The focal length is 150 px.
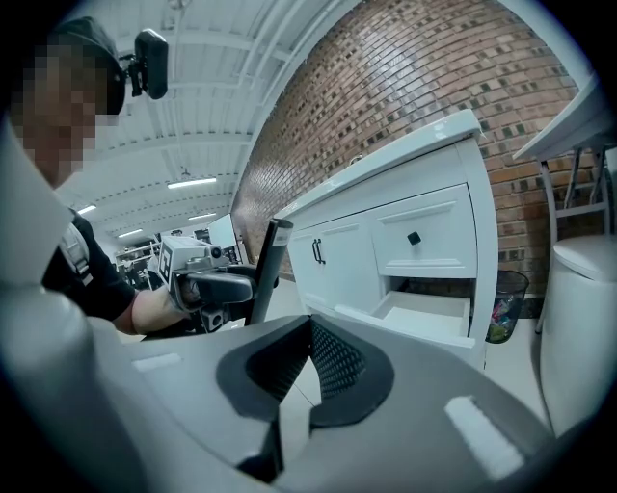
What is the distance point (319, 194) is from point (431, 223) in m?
0.395

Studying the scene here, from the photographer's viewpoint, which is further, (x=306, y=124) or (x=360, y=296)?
(x=306, y=124)

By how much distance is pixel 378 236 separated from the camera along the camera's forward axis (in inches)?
17.02

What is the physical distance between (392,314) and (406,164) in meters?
0.457

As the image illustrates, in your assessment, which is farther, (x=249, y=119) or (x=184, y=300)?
(x=249, y=119)

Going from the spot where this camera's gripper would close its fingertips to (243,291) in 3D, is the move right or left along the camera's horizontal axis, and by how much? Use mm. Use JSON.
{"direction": "left", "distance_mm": 59}

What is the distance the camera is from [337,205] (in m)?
0.537

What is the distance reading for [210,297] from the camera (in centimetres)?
13.9

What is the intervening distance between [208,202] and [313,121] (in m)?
4.481

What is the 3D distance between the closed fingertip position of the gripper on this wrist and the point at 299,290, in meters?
0.909

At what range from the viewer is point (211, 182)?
11.596 feet

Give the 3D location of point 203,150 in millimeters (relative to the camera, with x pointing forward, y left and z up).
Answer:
(2455, 2326, 2067)

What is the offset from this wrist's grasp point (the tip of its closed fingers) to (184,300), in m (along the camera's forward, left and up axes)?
(0.046, 0.161, -0.023)

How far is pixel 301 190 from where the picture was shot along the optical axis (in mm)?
1552

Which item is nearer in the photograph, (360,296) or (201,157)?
(360,296)

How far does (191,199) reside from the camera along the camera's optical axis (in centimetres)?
368.3

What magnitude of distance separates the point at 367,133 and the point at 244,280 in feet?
3.595

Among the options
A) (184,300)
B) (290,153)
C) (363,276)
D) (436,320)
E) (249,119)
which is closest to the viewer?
(184,300)

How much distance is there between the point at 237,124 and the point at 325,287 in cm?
327.8

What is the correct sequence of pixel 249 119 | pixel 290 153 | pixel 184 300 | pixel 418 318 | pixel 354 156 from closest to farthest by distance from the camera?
pixel 184 300
pixel 418 318
pixel 354 156
pixel 290 153
pixel 249 119

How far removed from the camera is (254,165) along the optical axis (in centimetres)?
265.7

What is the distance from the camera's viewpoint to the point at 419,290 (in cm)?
70.9

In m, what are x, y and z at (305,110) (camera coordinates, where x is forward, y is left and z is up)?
(1.195, 0.046, 1.399)

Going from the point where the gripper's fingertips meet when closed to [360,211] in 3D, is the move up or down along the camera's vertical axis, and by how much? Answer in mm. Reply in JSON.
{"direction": "up", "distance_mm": 164}

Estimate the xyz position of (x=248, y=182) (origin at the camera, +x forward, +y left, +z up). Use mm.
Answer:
(3269, 1508, 1525)

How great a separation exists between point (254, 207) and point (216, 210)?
2575 millimetres

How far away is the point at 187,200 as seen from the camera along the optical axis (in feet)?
11.939
